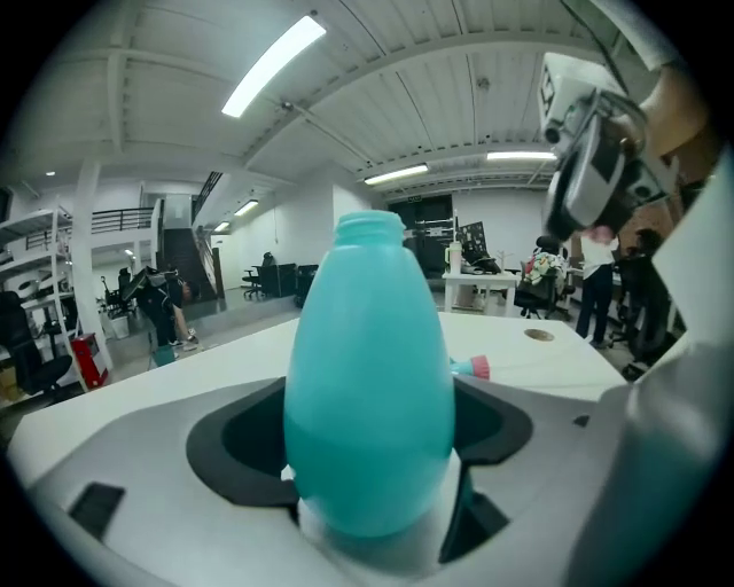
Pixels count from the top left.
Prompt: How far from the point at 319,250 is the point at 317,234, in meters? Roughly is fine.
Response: 0.33 m

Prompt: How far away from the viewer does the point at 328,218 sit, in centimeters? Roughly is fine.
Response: 315 cm

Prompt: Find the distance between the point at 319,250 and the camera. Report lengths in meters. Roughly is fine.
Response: 3.38 m

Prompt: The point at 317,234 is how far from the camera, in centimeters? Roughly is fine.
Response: 334 cm

